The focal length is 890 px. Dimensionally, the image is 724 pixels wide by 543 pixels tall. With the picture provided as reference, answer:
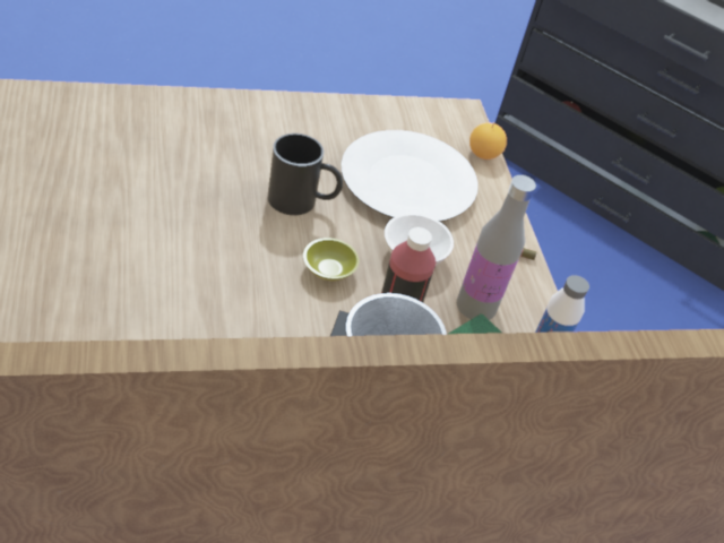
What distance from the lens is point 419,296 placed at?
3.929 feet

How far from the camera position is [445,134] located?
1.542 meters

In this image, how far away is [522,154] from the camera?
258.4 cm

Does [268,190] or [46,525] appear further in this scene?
[268,190]

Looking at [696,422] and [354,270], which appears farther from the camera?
[354,270]

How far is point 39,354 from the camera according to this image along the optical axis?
429mm

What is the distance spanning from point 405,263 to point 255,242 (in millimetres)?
248

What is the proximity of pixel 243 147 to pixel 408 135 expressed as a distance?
27.8 centimetres

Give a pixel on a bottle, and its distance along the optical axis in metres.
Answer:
[411,266], 1.157 metres

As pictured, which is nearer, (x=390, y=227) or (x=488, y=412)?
(x=488, y=412)

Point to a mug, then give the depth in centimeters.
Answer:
(298, 180), 128.8 centimeters

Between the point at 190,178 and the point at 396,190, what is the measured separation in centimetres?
32.0

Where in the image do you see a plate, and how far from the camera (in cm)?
(408,174), 144.3 cm

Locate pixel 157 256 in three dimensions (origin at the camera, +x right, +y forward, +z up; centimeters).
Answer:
(-28.3, 123.7, 2.1)

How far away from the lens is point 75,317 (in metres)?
1.141

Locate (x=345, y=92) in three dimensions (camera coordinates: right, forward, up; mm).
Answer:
(-51, 2761, 555)

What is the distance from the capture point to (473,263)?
1.197 m

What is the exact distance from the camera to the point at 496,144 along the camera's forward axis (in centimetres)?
147.1

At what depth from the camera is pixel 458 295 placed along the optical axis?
125.8 centimetres

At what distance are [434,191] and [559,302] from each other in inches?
13.78
